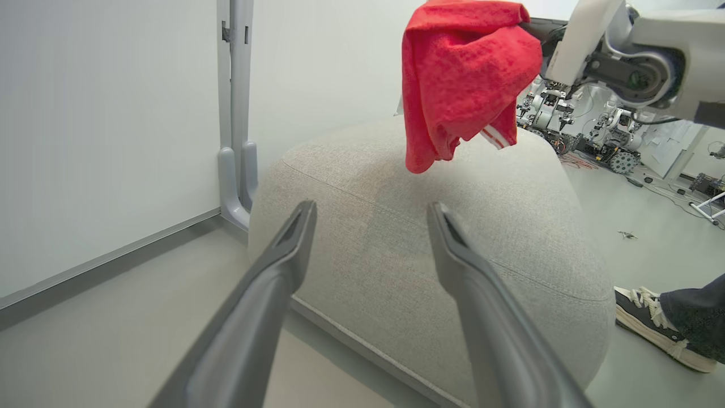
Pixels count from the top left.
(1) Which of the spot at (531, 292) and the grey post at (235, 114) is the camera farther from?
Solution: The grey post at (235, 114).
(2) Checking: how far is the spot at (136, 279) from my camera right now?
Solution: 54.7 centimetres.
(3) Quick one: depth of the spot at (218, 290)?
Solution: 56.8 centimetres.
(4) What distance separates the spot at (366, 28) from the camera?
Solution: 94.0 centimetres.
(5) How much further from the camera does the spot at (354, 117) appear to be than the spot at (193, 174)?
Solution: 52.3 centimetres.
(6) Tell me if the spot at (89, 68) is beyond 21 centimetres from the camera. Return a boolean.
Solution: True
